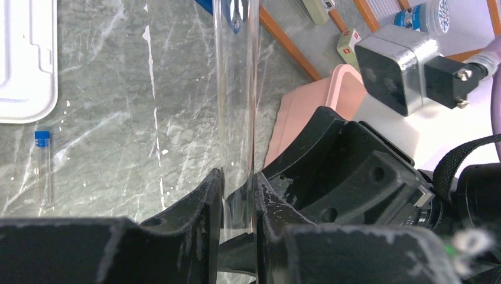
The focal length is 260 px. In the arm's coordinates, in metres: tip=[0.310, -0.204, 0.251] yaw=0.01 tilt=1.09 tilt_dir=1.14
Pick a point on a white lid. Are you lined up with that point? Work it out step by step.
White lid: at (28, 31)
Spot straight below the gripper: (129, 161)
Gap right in the image ≈ -0.107 m
Gap up in the image ≈ 0.137 m
Image right, in the arm's axes = (cos(yaw), sin(yaw)) = (cos(0.01), sin(0.01)) = (1.000, 0.010)
Image up, in the arm's axes = (-sin(yaw), cos(yaw)) = (-0.010, 1.000)
Move = gap right · image right + gap up · image up = -0.107 · (1.000, 0.010) + 0.137 · (-0.010, 1.000) = (-0.108, 0.136) m
Goal = tip + move = (0.310, -0.204) + (-0.108, 0.136) = (0.202, -0.068) m
Length of the move = √((-0.108)² + 0.136²) = 0.174 m
Lined up (within 0.02 m)? 0.174 ≥ 0.02, so no
